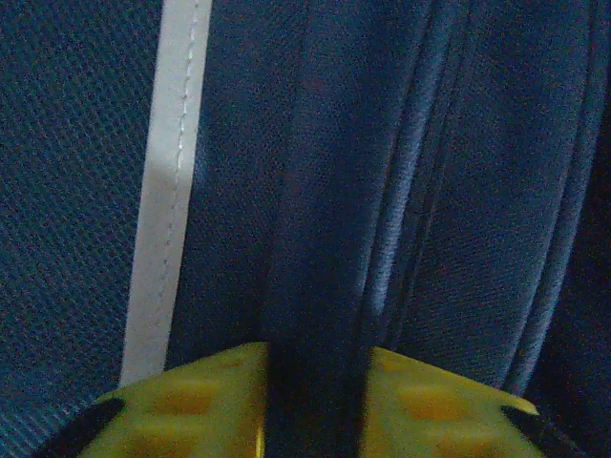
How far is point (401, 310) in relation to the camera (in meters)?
0.102

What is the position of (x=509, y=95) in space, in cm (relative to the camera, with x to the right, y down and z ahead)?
(5.6, -3.6, 10.0)

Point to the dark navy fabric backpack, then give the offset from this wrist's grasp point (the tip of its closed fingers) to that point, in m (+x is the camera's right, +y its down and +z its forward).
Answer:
(458, 191), offset (0.041, -0.044, 0.009)

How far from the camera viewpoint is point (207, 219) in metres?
0.106

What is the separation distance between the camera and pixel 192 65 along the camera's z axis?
0.306 ft

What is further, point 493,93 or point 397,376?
point 493,93

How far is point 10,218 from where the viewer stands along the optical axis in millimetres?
88

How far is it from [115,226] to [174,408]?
0.167ft

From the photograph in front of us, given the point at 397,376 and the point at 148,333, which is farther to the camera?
the point at 148,333

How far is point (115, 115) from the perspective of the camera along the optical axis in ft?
0.300

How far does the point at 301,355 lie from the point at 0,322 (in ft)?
0.232

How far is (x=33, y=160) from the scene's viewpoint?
8.9cm

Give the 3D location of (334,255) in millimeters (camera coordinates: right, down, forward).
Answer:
(7, 7, 95)

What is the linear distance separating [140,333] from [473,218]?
97mm

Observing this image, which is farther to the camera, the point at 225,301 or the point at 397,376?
the point at 225,301

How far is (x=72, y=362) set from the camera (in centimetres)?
9.3

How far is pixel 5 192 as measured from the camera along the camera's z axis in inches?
3.44

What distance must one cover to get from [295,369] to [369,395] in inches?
1.02
